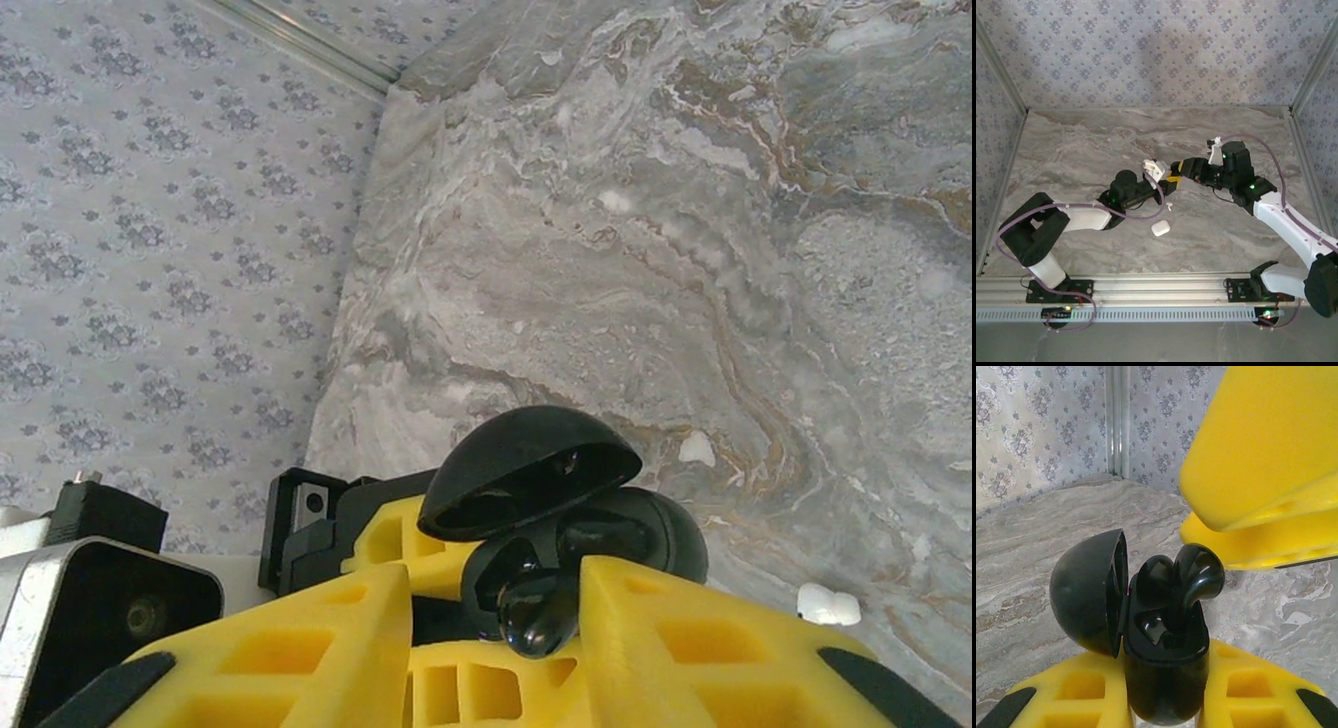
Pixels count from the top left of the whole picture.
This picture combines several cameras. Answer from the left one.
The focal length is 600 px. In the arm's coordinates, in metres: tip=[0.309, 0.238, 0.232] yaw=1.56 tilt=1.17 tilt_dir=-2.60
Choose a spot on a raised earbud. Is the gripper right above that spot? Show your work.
Raised earbud: at (540, 614)
Where the gripper would land: (548, 592)
Error right in the image ≈ -0.001 m
Error up in the image ≈ -0.003 m
Image right, in the arm's axes = (cos(yaw), sin(yaw)) = (cos(1.56), sin(1.56)) = (0.011, 1.000)
Image up, in the arm's axes = (-sin(yaw), cos(yaw)) = (-1.000, 0.011)
Move = error right × image right + error up × image up = -0.001 × (0.011, 1.000) + (-0.003) × (-1.000, 0.011) = (0.003, -0.001) m
New position = tip + move = (0.309, 0.238) + (0.003, -0.001) = (0.312, 0.237) m
Distance to move = √(0.003² + (-0.001)²) = 0.003 m
Lined up (within 0.02 m)? 0.003 < 0.02, so yes
